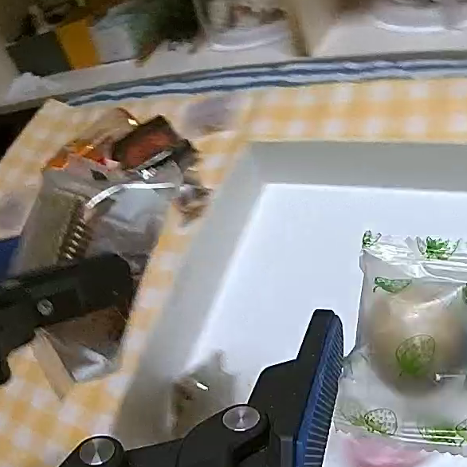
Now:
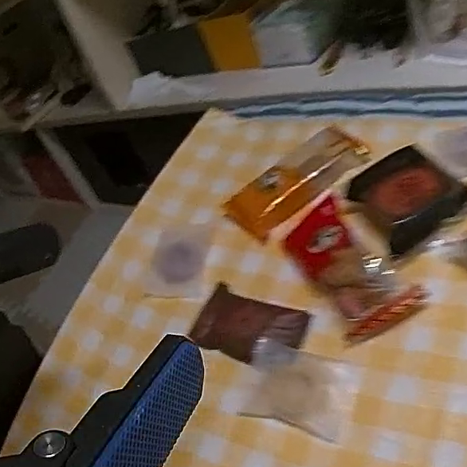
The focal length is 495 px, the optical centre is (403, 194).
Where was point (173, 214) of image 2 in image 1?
[12, 180]
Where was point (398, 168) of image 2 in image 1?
[146, 133]
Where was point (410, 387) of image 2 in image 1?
hidden
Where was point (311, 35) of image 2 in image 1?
[133, 34]
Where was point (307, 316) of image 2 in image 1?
hidden
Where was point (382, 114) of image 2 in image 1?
[160, 94]
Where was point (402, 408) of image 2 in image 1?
hidden
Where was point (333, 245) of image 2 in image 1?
hidden
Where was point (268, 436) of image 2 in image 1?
hidden
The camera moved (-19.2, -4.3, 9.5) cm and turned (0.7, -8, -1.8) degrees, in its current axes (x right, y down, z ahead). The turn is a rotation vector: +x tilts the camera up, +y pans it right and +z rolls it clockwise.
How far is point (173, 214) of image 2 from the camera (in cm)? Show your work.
In image 1: (12, 180)
Lens distortion: too large to triangulate
Depth by eye ≈ 43.8 cm
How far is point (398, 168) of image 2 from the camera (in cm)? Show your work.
In image 1: (146, 133)
Lens distortion: too large to triangulate
Depth by eye ≈ 39.3 cm
